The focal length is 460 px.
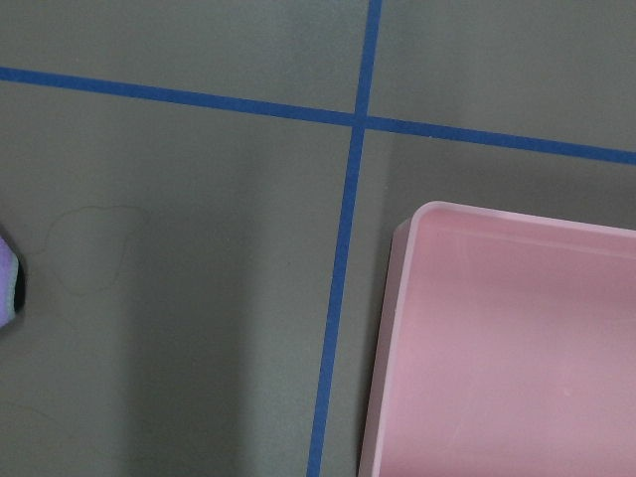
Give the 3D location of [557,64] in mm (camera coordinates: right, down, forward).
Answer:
(187, -136, 360)

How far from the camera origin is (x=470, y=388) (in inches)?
14.18

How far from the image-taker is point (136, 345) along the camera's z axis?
0.359 meters

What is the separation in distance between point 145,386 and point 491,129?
33.7cm

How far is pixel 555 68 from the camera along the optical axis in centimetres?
36.0

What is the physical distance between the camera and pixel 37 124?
1.164ft

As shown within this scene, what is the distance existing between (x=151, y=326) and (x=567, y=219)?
338mm

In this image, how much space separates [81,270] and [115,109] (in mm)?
128

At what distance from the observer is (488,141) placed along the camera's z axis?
36.0 centimetres

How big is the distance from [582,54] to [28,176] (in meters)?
0.443

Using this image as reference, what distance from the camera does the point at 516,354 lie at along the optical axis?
360mm

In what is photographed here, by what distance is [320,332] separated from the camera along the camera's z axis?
36.1 centimetres

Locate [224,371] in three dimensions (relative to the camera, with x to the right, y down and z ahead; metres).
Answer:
(-0.075, 0.105, 0.361)

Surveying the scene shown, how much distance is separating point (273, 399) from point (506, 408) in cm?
18.3

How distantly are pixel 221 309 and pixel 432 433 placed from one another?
192 mm

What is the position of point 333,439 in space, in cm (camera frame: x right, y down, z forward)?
(1.1, 16.0, 36.3)

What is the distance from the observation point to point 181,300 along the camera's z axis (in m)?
0.359

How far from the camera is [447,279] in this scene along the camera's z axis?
0.358 m
